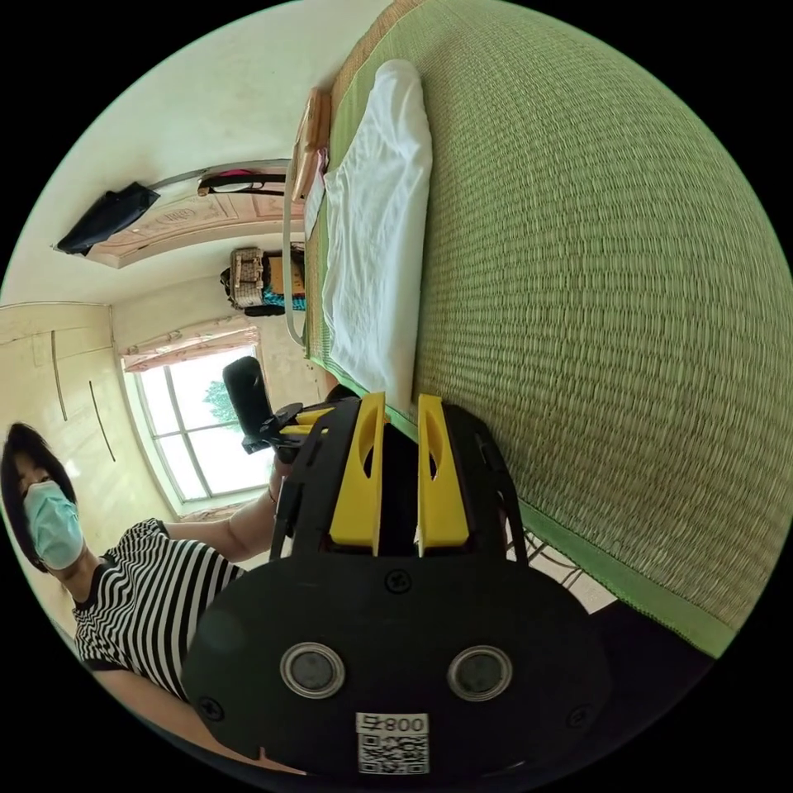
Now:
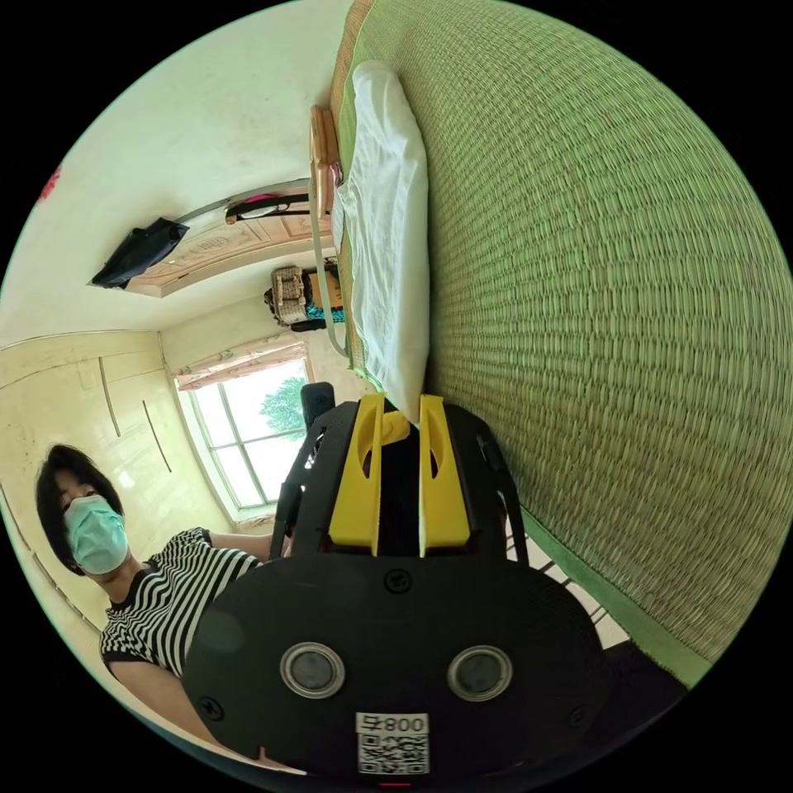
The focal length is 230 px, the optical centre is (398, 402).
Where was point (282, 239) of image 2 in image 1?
[249, 218]
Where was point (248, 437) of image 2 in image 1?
[191, 425]
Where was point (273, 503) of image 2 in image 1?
[217, 497]
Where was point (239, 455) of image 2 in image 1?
[183, 445]
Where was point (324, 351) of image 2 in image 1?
[276, 339]
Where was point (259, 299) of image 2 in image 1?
[215, 279]
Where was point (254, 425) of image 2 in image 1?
[198, 413]
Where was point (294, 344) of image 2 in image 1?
[246, 328]
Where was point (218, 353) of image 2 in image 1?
[167, 334]
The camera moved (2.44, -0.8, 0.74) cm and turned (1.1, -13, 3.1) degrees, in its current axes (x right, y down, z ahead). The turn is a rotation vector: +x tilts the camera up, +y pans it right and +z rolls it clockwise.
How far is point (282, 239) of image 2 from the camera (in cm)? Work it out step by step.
In image 1: (249, 218)
Lens distortion: too large to triangulate
Depth by eye ≈ 139.2 cm
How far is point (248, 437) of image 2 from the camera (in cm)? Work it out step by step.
In image 1: (191, 425)
Lens distortion: too large to triangulate
Depth by eye ≈ 292.9 cm
